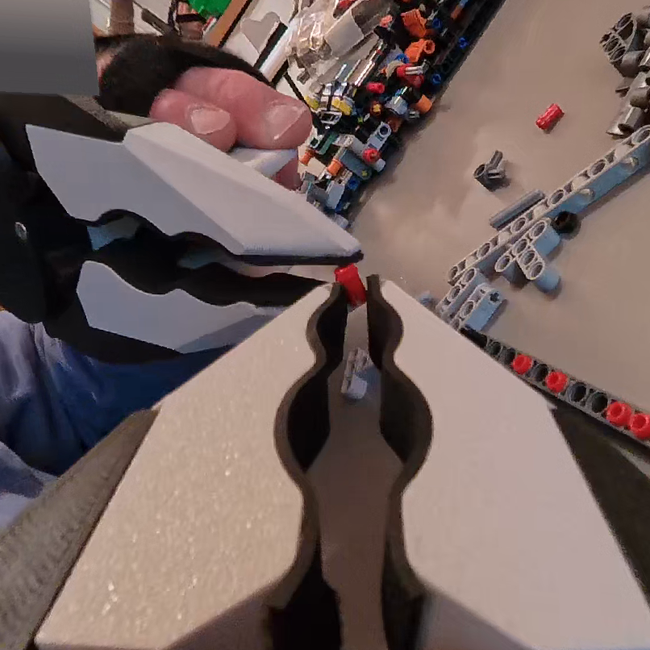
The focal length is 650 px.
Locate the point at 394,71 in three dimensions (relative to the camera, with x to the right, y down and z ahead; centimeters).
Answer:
(4.2, -14.4, 37.2)

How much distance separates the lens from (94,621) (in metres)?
0.066

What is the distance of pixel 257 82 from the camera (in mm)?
200

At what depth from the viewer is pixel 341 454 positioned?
0.862ft

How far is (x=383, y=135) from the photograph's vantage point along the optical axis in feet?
1.200

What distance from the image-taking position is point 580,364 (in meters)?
0.183

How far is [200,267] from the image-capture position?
0.183 meters

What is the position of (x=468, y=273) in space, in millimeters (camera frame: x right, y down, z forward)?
(55, -19, 241)

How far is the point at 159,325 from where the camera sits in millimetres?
193

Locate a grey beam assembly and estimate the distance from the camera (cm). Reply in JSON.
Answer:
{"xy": [543, 218], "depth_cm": 22.2}

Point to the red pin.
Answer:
[348, 278]

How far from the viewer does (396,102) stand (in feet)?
1.195
